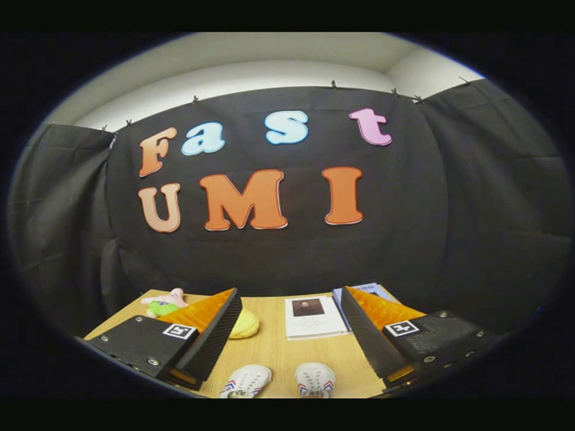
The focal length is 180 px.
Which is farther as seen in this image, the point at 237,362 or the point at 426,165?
the point at 426,165

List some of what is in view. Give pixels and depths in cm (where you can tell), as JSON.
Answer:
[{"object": "white booklet", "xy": [313, 317]}, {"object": "wooden table", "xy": [274, 353], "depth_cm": 37.2}]

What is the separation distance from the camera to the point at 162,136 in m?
0.661

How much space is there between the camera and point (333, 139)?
69.3 centimetres

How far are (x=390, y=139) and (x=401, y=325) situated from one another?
87.6 cm

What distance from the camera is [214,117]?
669 millimetres

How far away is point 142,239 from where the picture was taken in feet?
2.343

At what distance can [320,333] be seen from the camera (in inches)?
16.94

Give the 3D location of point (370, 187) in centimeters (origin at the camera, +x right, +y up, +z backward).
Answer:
(36.0, 12.5, -70.6)

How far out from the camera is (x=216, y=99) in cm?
66.2

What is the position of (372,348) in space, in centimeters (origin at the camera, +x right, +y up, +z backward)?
(4.7, -7.1, -6.8)

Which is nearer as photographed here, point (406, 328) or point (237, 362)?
point (406, 328)

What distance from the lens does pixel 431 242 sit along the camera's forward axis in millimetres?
727

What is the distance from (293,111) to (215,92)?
0.411 m

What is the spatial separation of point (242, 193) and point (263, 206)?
0.103 metres

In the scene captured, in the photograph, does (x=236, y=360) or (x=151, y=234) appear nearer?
(x=236, y=360)

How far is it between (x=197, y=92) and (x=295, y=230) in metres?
0.845

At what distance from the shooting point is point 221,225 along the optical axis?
70.2 cm
